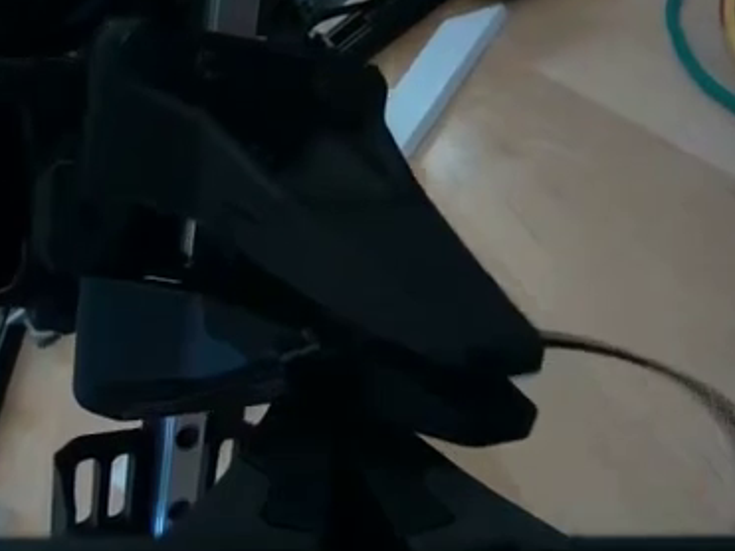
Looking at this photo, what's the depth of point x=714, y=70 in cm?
31.0 cm
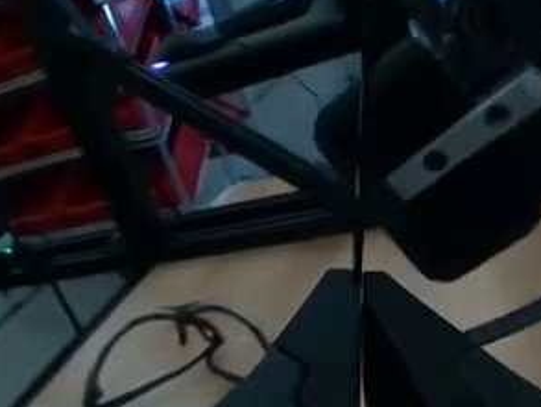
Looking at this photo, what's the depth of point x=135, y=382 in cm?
41.7 cm
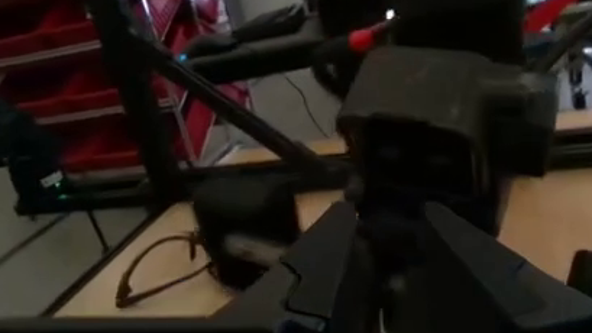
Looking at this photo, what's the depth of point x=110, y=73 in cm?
61.2 cm
